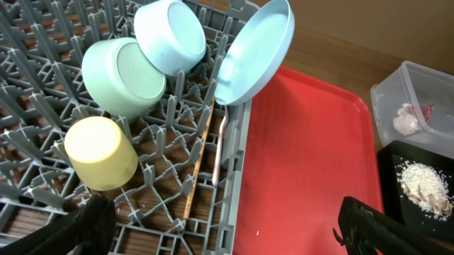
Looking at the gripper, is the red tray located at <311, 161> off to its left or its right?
Right.
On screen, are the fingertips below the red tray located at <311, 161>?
Yes.
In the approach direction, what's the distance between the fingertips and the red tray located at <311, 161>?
0.301 meters.
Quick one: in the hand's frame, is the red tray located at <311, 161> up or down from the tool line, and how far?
Down by 0.183 meters.
